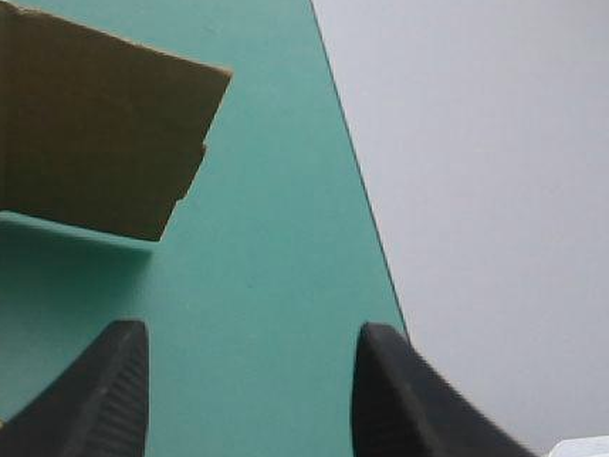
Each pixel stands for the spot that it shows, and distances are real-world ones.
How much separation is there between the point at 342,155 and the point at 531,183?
17.2 cm

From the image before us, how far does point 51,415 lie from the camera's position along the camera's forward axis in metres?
0.086

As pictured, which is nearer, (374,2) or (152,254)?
(152,254)

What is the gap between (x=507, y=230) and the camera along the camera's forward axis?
1.820 ft

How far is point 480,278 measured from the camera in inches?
20.47

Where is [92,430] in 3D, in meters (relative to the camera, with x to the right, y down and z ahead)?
(-0.025, 0.024, 0.085)

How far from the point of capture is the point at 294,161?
50.2 centimetres

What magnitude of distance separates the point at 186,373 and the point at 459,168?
0.292m

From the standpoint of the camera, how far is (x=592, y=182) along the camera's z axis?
2.046 ft

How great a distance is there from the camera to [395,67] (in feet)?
2.008

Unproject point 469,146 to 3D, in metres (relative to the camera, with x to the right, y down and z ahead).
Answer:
(0.135, -0.068, 0.591)

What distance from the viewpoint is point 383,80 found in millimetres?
597

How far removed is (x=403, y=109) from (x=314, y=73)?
0.083 meters

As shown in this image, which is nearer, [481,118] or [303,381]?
[303,381]

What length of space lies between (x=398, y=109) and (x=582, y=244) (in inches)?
7.02

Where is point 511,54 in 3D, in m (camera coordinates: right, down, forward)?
(0.197, -0.167, 0.684)

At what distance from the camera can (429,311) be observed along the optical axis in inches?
19.18

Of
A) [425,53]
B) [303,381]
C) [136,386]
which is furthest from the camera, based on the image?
[425,53]

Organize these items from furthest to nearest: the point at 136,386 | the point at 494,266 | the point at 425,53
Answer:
the point at 425,53
the point at 494,266
the point at 136,386

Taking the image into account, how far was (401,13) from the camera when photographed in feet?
2.155

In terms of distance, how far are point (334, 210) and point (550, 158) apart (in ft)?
0.763

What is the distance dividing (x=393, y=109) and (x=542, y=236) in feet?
0.498

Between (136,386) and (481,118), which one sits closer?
(136,386)
